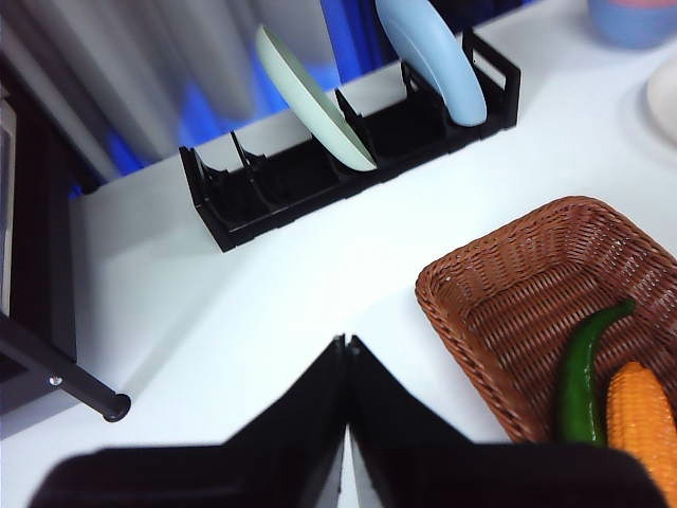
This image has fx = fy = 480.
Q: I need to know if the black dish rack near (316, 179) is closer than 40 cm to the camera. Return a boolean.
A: false
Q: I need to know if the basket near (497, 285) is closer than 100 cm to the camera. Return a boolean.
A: true
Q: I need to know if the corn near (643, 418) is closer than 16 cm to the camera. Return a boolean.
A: false
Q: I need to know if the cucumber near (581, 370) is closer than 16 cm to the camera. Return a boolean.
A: false
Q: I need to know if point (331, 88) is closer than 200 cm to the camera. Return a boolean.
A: true
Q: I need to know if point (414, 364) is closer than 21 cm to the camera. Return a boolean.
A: false
